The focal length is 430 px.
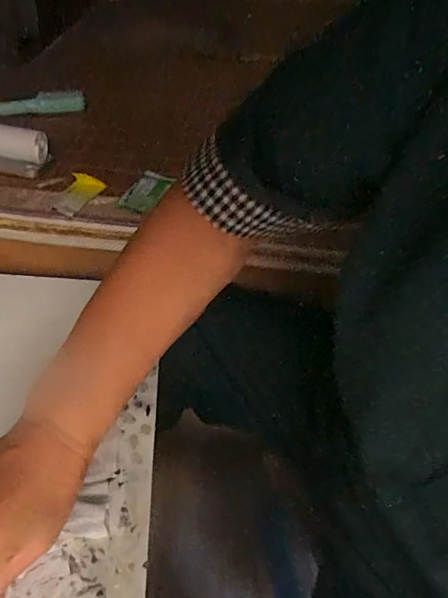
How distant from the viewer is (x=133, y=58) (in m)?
0.620

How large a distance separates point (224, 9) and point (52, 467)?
56.7 cm

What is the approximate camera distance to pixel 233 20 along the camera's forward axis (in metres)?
0.592

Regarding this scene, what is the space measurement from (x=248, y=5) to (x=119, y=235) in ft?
1.043

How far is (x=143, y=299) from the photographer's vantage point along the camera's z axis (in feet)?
0.890

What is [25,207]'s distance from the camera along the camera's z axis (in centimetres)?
55.7

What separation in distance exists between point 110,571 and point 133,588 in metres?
0.018

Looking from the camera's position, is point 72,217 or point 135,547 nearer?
point 135,547

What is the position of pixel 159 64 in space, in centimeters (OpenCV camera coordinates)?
(-9.6, -32.2, 62.4)

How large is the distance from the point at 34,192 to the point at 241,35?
343mm

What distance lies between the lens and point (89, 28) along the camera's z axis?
571 millimetres

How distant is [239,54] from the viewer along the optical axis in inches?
25.11

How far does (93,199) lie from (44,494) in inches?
17.73

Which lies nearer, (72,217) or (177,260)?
(177,260)

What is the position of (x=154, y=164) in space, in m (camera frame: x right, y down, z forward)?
(-0.119, -0.216, 0.713)

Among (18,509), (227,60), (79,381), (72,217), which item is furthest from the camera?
(227,60)

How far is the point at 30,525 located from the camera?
211 mm

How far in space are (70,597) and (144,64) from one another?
2.107 feet

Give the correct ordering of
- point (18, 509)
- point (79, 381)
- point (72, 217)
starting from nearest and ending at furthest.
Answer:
point (18, 509) < point (79, 381) < point (72, 217)

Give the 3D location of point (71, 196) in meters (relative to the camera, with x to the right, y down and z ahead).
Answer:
(-0.217, -0.145, 0.595)

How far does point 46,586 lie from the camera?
0.809 feet

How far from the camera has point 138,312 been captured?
26.9 cm

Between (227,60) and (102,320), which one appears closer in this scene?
(102,320)
